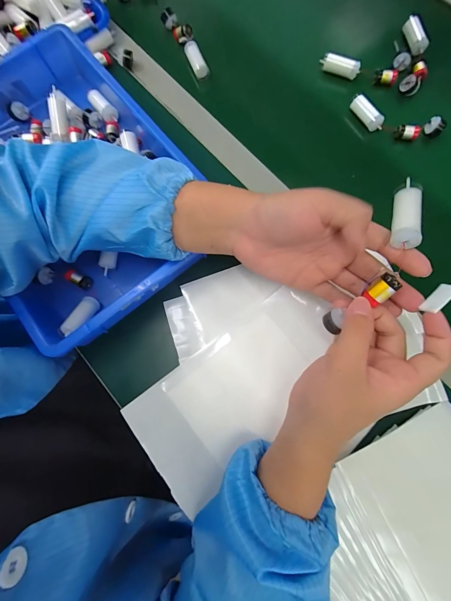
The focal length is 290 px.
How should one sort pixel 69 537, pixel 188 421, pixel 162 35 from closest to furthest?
pixel 69 537
pixel 188 421
pixel 162 35

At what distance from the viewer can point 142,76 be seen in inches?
17.44

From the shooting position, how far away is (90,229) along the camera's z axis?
27.1 cm

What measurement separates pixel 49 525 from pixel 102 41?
1.975ft

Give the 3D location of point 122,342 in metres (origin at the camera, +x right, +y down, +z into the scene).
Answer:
(-0.123, 0.051, 0.345)

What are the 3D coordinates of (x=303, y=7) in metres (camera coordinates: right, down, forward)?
(0.194, -0.731, 0.717)

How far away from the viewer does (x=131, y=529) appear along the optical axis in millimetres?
315

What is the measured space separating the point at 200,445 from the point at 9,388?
0.621 ft

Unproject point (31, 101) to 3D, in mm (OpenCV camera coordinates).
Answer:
(-278, -284, 411)

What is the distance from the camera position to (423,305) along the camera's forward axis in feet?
0.79

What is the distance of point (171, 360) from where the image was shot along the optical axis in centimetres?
33.7

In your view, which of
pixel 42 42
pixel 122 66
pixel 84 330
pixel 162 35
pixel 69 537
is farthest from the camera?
pixel 162 35

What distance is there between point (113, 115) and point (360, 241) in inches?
14.60

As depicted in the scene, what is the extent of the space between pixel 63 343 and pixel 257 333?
0.20 metres

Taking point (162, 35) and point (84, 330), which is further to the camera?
point (162, 35)

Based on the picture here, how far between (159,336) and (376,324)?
0.768ft

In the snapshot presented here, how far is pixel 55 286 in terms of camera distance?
1.157 feet

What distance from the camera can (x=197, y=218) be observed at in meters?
0.26

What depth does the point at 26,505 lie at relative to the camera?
0.21m

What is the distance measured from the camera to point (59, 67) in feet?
1.28

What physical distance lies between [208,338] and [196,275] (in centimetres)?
7.7

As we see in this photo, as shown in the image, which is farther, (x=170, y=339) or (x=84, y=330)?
(x=170, y=339)

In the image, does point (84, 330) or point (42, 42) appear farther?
point (42, 42)
